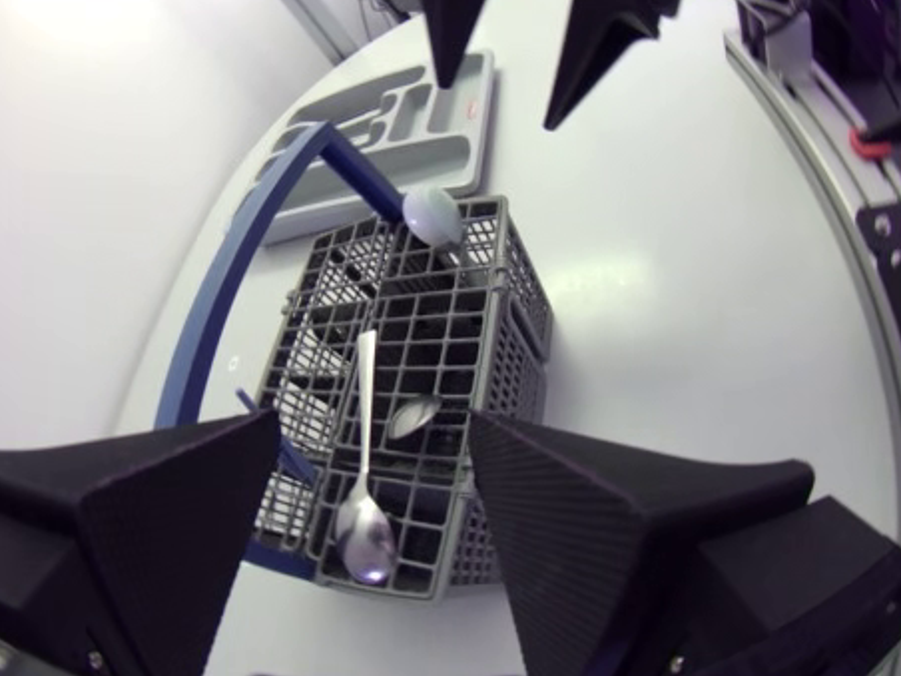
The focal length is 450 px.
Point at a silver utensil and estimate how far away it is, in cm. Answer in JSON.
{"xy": [415, 413], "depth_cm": 20.2}
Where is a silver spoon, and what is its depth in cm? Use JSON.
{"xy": [375, 547], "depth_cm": 17.3}
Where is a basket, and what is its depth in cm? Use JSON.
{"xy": [455, 308], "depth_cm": 22.9}
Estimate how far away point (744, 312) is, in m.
0.240
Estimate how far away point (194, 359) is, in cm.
15.0
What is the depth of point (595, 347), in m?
0.295
